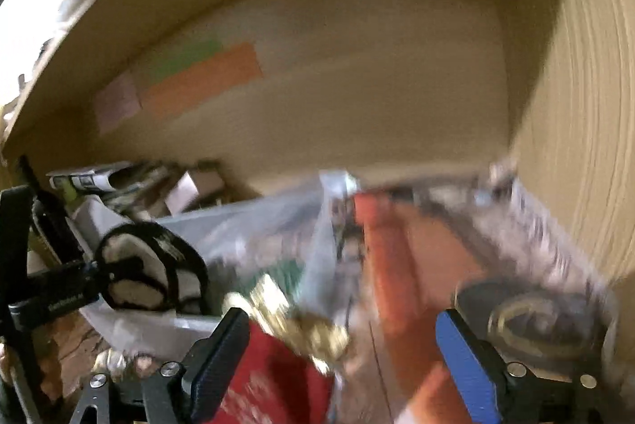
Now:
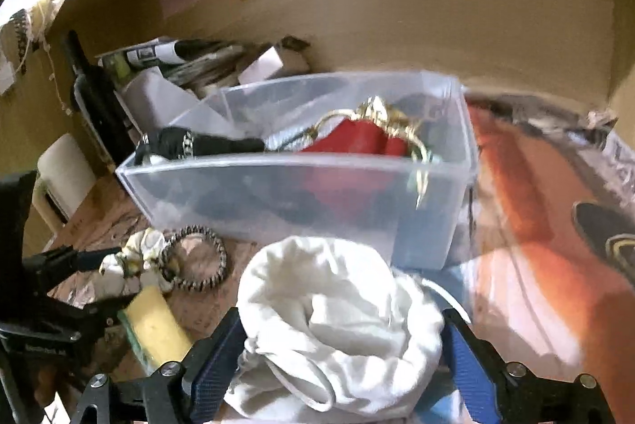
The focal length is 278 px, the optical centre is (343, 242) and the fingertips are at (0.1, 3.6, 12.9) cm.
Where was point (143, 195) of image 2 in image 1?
[100, 323]
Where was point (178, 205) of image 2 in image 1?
[127, 334]
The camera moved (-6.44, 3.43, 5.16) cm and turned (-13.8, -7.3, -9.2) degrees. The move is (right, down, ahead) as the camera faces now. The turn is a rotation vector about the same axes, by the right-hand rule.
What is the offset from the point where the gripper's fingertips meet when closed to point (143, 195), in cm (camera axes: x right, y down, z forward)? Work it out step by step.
Same point in image 1: (100, 323)
Lens distortion: too large to triangulate
Depth by eye ≈ 19.0 cm
Right of the camera ≈ -17.1 cm
Down from the camera ≈ -4.0 cm
From the fingertips = (right, down, depth) - fingertips = (-17.1, -4.0, 19.0) - (0.1, 3.6, 12.9) = (-17.2, -7.6, 6.1) cm
Between the fingers? no
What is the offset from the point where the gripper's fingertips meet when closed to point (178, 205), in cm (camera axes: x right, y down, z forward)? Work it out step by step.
Same point in image 1: (127, 334)
Lens distortion: too large to triangulate
Depth by eye ≈ 18.6 cm
Right of the camera ≈ -12.7 cm
Down from the camera ≈ -2.8 cm
From the fingertips = (right, down, depth) - fingertips = (-12.7, -2.8, 18.6) - (0.1, 3.6, 12.9) = (-12.8, -6.4, 5.7) cm
Between the fingers? no
